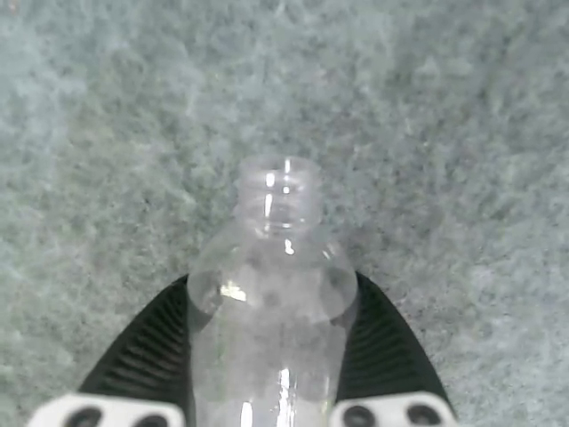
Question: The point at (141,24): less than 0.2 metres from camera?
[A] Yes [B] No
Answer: [A]

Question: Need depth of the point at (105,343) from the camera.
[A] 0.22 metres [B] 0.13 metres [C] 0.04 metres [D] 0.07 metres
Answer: [B]

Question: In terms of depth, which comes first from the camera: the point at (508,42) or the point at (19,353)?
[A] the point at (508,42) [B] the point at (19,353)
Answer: [A]

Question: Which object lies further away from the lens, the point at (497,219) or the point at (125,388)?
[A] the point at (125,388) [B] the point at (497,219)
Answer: [B]

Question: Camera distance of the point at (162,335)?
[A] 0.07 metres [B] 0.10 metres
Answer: [B]

